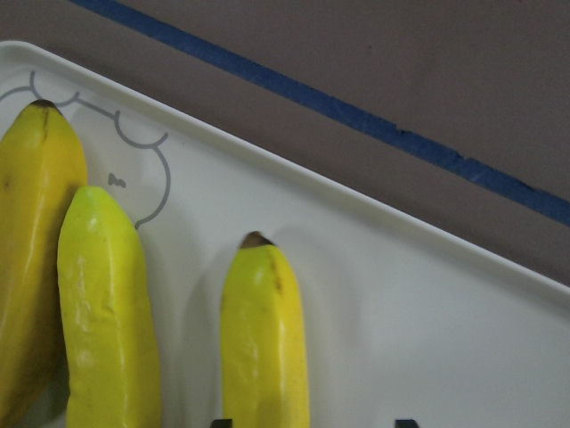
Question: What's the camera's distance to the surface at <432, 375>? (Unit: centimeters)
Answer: 18.6

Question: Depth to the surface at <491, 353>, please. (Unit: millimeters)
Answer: 183

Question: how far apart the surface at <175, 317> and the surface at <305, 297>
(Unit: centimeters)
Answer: 6.6

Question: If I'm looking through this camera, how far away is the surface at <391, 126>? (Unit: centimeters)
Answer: 19.6

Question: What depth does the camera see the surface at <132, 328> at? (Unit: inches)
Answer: 7.2

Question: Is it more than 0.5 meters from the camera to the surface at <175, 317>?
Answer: no

